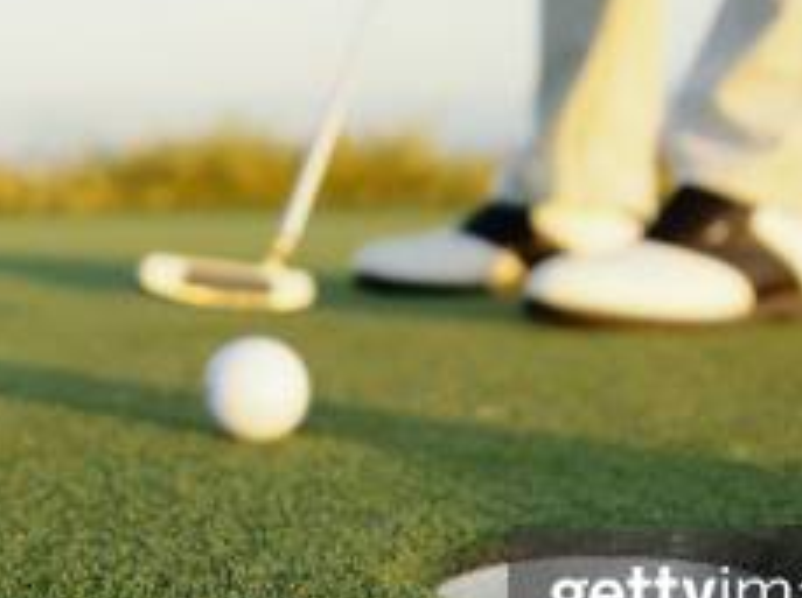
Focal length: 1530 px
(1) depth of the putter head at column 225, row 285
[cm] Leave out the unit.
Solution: 105.0
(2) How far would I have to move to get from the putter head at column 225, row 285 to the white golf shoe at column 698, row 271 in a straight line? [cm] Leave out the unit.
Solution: 33.0
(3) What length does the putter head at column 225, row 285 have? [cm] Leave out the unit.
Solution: 11.7
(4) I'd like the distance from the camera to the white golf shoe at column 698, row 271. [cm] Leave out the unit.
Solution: 106.7
